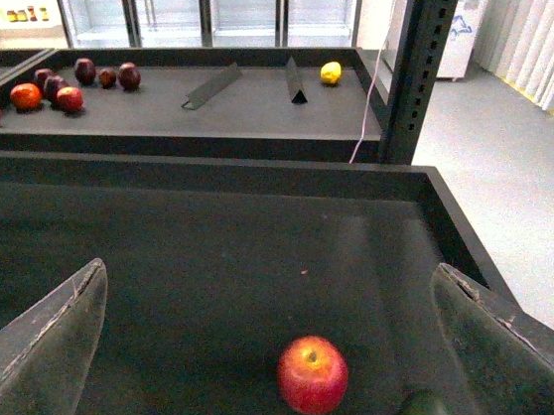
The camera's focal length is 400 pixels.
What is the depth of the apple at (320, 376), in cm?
44.6
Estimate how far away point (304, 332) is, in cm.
54.6
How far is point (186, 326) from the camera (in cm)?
55.8
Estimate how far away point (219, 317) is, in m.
0.570
